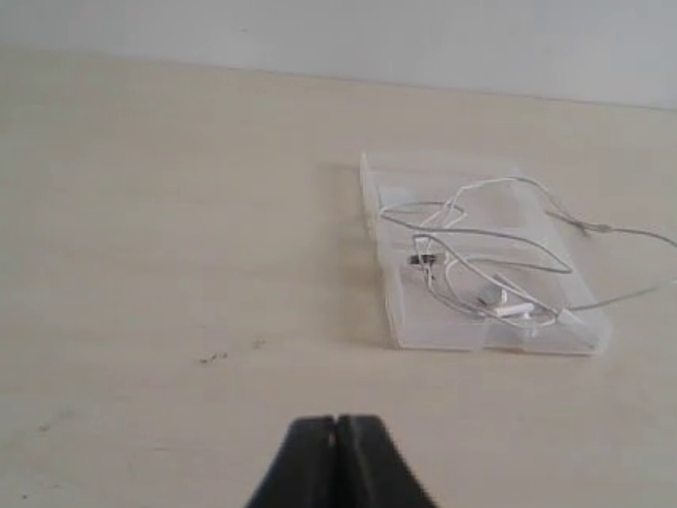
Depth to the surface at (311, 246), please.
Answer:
0.463 m
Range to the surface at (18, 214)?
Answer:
0.454 m
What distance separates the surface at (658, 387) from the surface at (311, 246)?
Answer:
0.201 m
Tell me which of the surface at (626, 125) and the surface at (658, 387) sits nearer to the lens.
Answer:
The surface at (658, 387)
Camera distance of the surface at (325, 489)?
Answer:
0.092 m
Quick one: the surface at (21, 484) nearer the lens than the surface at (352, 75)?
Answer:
Yes
